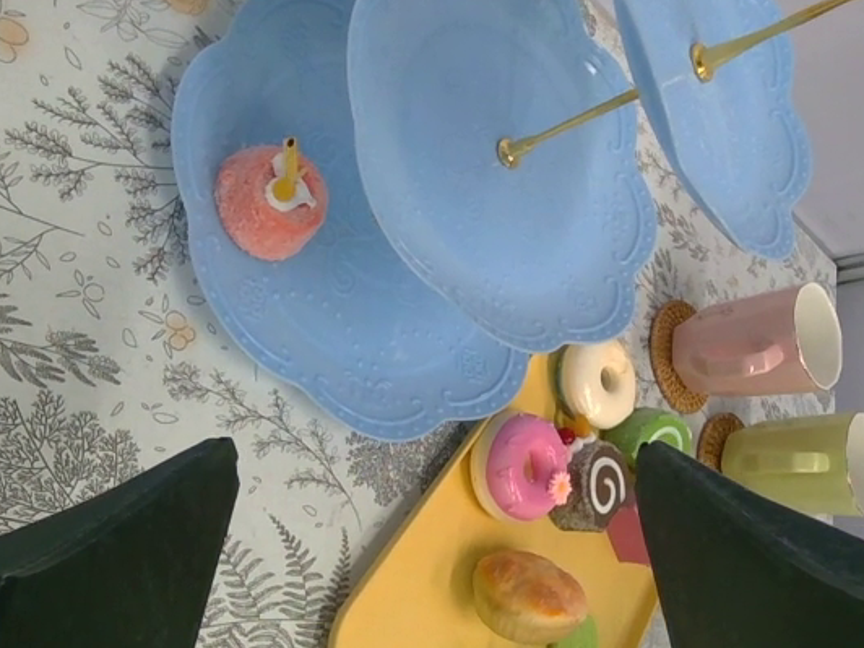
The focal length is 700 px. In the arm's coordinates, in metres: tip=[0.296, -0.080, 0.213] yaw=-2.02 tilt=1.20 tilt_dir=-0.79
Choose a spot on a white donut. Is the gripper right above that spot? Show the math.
White donut: pixel (598, 387)
Where the gripper would land: (131, 476)
Error right in the picture ≈ 0.293 m
Error up in the picture ≈ 0.069 m
Picture right, in the arm's axes = (cos(yaw), sin(yaw)) = (cos(-2.02), sin(-2.02)) = (-0.434, -0.901)
Picture up, in the arm's axes = (-sin(yaw), cos(yaw)) = (0.901, -0.434)
Move = error right × picture right + error up × picture up = 0.293 × (-0.434, -0.901) + 0.069 × (0.901, -0.434) = (-0.065, -0.294) m
Target = tip + move = (0.296, -0.080) + (-0.065, -0.294) = (0.231, -0.374) m
Distance to move = √((-0.065)² + (-0.294)²) = 0.301 m
Lined up (within 0.02 m)? 0.301 ≥ 0.02, so no
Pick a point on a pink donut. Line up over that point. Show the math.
Pink donut: pixel (522, 484)
Where the gripper would land: (131, 476)
Error right in the picture ≈ 0.213 m
Error up in the picture ≈ 0.001 m
Picture right, in the arm's axes = (cos(yaw), sin(yaw)) = (cos(-2.02), sin(-2.02)) = (-0.434, -0.901)
Picture up, in the arm's axes = (-sin(yaw), cos(yaw)) = (0.901, -0.434)
Move = error right × picture right + error up × picture up = 0.213 × (-0.434, -0.901) + 0.001 × (0.901, -0.434) = (-0.092, -0.192) m
Target = tip + move = (0.296, -0.080) + (-0.092, -0.192) = (0.204, -0.272) m
Distance to move = √((-0.092)² + (-0.192)²) = 0.213 m
Lined up before the move (within 0.02 m)? 0.213 ≥ 0.02, so no
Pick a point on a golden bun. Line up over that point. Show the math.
Golden bun: pixel (527, 595)
Where the gripper would land: (131, 476)
Error right in the picture ≈ 0.200 m
Error up in the picture ≈ -0.059 m
Picture right, in the arm's axes = (cos(yaw), sin(yaw)) = (cos(-2.02), sin(-2.02)) = (-0.434, -0.901)
Picture up, in the arm's axes = (-sin(yaw), cos(yaw)) = (0.901, -0.434)
Move = error right × picture right + error up × picture up = 0.200 × (-0.434, -0.901) + (-0.059) × (0.901, -0.434) = (-0.140, -0.155) m
Target = tip + move = (0.296, -0.080) + (-0.140, -0.155) = (0.156, -0.235) m
Distance to move = √((-0.140)² + (-0.155)²) = 0.209 m
Lined up before the move (within 0.02 m)? 0.209 ≥ 0.02, so no
